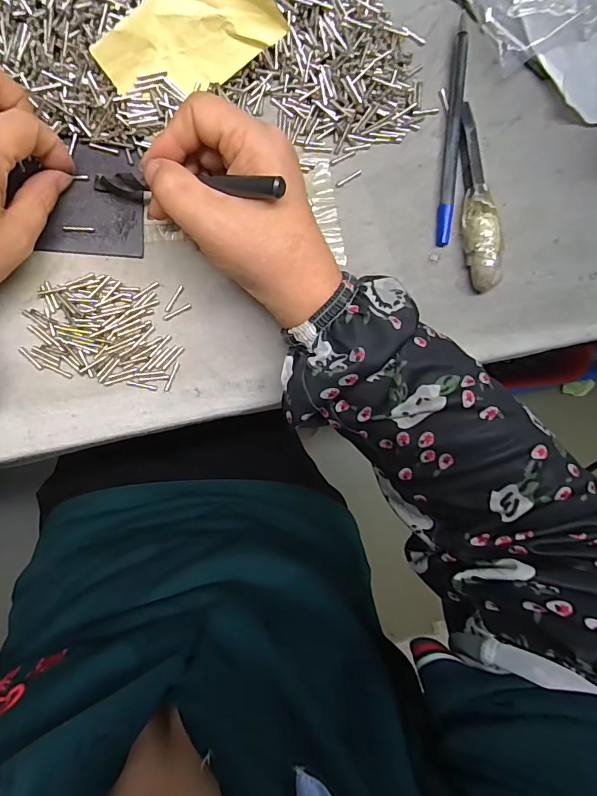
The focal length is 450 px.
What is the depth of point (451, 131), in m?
0.269
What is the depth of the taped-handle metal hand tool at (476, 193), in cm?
26.8
